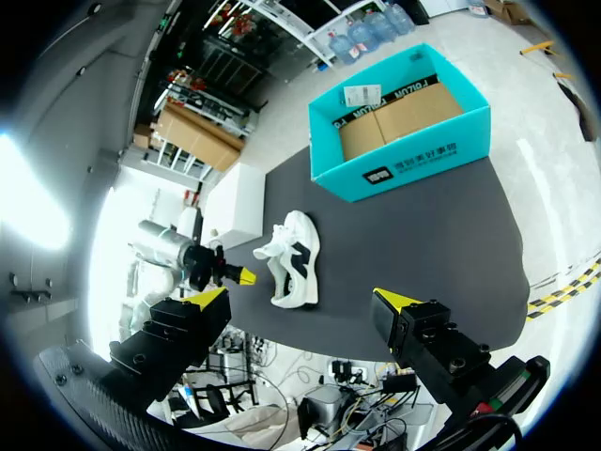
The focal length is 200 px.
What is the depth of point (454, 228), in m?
0.32
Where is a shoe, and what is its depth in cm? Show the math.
Location: (291, 251)
Edges: (279, 226), (307, 303)
Size in pixels = √((307 − 279)² + (303 − 226)²) = 82 px
Actual size ≈ 22.9 cm
Distance = focal length × actual size / size in pixels = 200 × 22.9 / 82 = 55.9 cm
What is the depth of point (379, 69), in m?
0.38
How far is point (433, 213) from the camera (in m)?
0.36
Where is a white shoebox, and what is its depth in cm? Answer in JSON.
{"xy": [232, 223], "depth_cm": 70.5}
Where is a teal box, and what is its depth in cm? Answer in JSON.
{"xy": [455, 141], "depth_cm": 26.3}
